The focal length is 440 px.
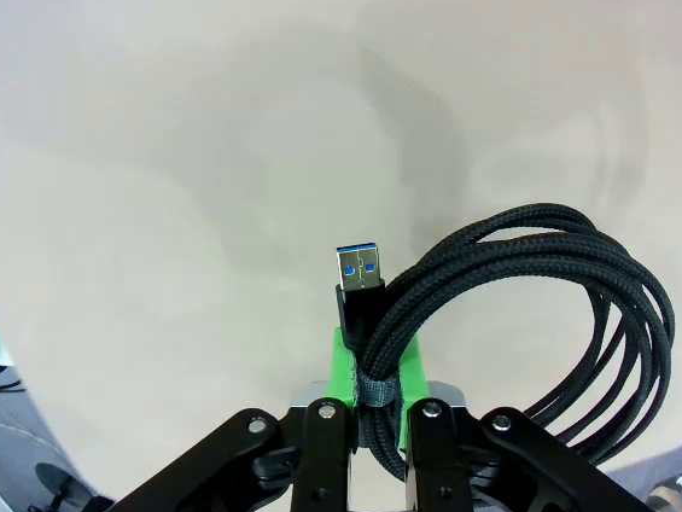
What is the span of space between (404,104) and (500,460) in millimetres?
158

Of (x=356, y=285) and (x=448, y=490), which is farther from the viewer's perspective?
(x=356, y=285)

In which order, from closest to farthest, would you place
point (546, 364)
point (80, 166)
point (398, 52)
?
point (398, 52)
point (80, 166)
point (546, 364)

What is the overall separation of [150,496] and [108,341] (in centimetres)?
21.3

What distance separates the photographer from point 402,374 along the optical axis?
0.120 metres

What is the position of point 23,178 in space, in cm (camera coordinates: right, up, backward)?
(-19.1, 4.6, -21.3)

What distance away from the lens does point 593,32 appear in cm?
17.4

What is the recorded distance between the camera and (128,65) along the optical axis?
0.188 meters

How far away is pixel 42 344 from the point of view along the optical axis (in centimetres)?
26.3

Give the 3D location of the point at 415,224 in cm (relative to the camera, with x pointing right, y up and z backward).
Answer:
(3.8, 1.6, -22.0)

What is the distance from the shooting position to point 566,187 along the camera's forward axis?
0.209 metres

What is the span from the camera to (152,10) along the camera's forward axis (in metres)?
0.176

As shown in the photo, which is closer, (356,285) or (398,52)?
(356,285)

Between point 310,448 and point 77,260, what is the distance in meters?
0.213

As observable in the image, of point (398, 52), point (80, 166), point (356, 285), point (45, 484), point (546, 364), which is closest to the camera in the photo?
point (356, 285)

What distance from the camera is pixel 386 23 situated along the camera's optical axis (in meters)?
0.180

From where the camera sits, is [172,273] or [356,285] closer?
[356,285]

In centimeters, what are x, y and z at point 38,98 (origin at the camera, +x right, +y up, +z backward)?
(-17.0, 8.7, -19.3)

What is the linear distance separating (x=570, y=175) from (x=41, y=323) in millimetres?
344

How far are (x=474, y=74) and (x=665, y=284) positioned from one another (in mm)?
188

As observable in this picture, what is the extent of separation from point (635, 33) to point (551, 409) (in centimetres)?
19.2

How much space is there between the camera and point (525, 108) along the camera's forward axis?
193mm

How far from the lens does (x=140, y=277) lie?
0.237 meters
